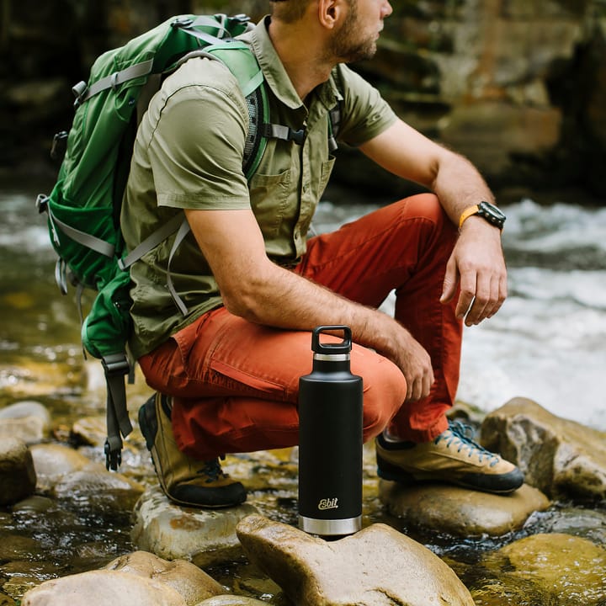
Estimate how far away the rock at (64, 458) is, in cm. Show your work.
Endpoints: (34, 467), (90, 460)
Real span ≈ 22.8 cm
Span in pixels = √((90 - 34)² + (467 - 460)²) = 56 px
Focal length ≈ 890 px
Depth = focal length · real span / span in pixels = 890 · 22.8 / 56 = 362.4 cm
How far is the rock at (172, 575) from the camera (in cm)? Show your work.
Endpoints: (105, 566), (224, 591)
Real span ≈ 34.2 cm
Span in pixels = √((224 - 105)² + (591 - 566)²) = 122 px
Depth = focal length · real span / span in pixels = 890 · 34.2 / 122 = 249.5 cm
